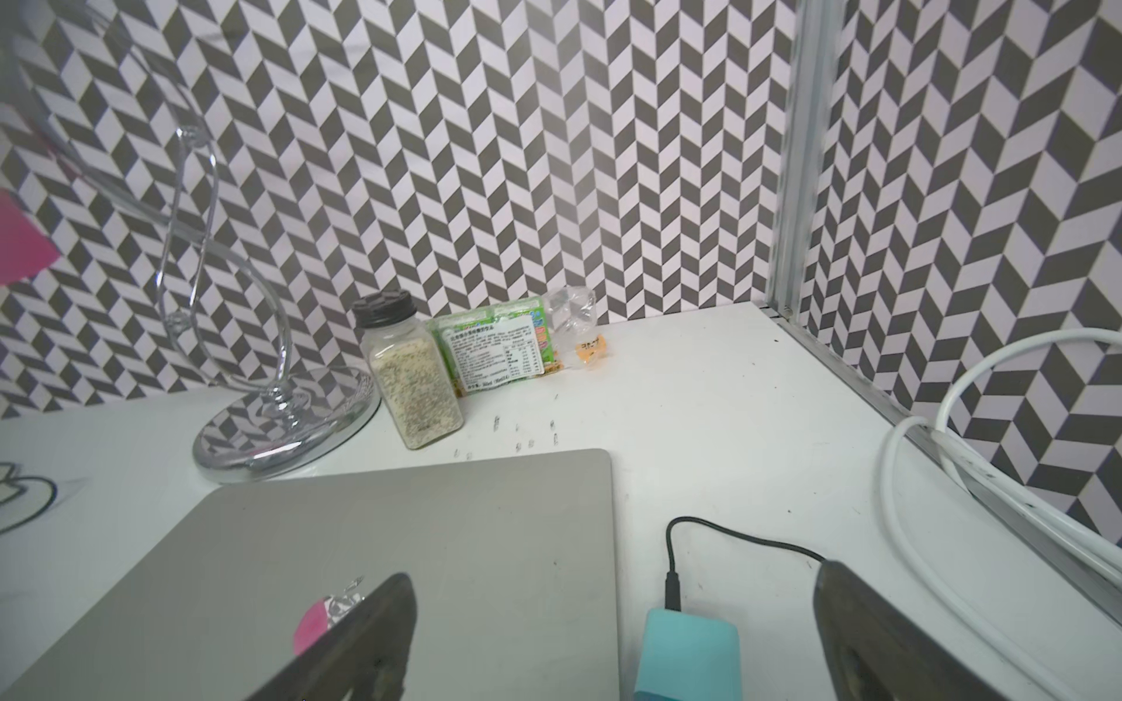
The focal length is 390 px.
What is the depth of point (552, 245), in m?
0.503
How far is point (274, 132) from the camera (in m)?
0.409
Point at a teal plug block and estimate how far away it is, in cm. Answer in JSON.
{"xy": [688, 655], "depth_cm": 16.1}
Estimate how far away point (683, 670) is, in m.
0.157
